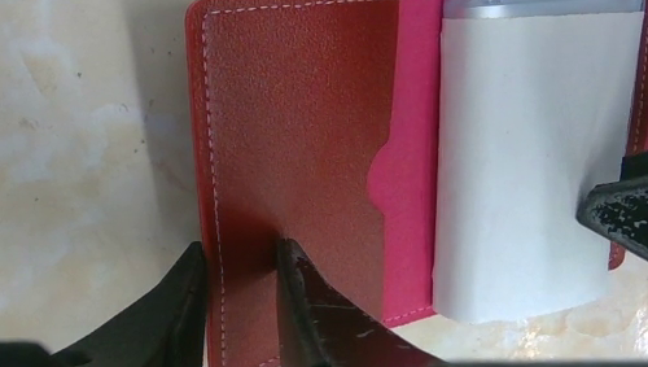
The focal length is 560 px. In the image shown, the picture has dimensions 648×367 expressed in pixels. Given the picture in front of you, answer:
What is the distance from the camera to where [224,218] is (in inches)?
5.48

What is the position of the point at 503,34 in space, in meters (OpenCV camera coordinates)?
(0.046, -0.039, 0.155)

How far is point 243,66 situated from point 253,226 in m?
0.04

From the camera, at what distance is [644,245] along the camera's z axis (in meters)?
0.17

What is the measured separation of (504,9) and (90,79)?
0.11 metres

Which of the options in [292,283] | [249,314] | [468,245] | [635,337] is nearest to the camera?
[292,283]

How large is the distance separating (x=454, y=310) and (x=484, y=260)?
0.02 m

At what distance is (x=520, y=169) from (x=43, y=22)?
0.435 feet

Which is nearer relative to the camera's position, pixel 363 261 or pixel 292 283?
pixel 292 283

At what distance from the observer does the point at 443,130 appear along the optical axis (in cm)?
16.9

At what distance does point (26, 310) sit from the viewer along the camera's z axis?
0.14 meters

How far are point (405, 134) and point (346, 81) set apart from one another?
0.087ft

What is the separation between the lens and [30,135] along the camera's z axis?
0.13 m

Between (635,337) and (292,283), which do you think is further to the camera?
(635,337)

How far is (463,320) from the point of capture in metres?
0.18

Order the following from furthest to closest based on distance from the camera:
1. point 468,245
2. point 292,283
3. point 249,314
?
point 468,245 → point 249,314 → point 292,283

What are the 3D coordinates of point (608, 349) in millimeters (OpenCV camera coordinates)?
(111, 66, 238)

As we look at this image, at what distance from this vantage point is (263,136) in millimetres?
139

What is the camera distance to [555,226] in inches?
6.93

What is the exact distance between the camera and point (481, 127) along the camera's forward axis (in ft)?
0.53

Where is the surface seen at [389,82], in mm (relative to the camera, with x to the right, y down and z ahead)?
(17, -27, 155)

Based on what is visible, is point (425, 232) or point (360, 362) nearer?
point (360, 362)
